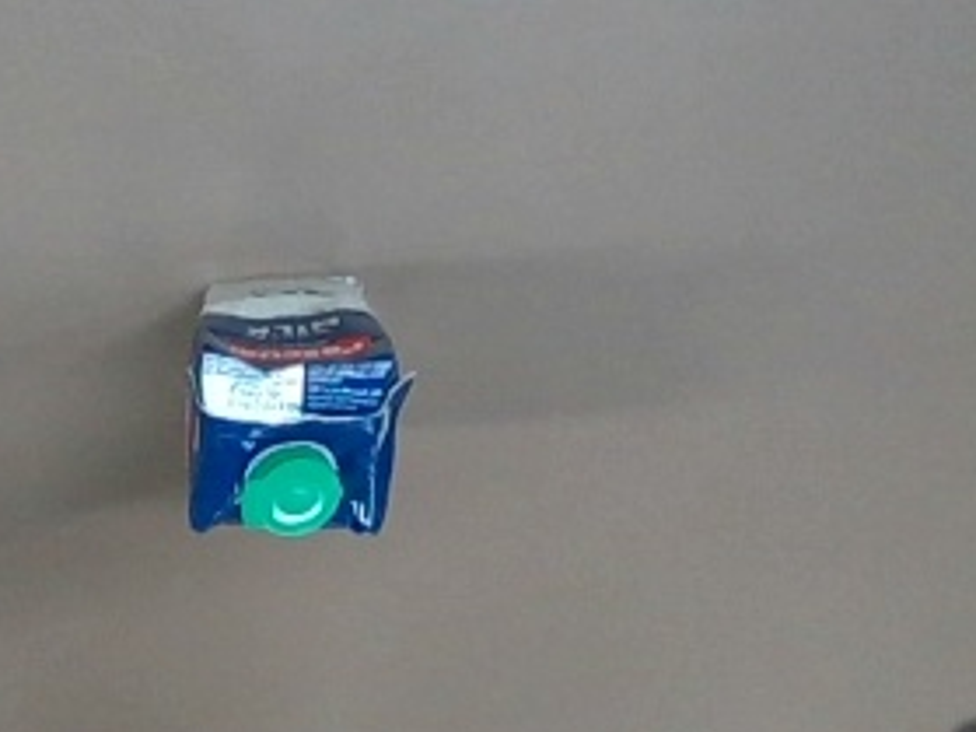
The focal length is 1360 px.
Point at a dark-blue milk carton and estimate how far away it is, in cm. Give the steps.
Pixel: (299, 380)
Edge pixels: (190, 406), (400, 406)
Size in the image = 400 - 190 = 210 px
Physical size ~ 7.2 cm
Distance from the camera = focal length * physical size / size in the image = 1360 * 7.2 / 210 = 46.6 cm
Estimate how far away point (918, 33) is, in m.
0.637
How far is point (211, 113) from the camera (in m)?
0.638
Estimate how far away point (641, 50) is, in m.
0.637
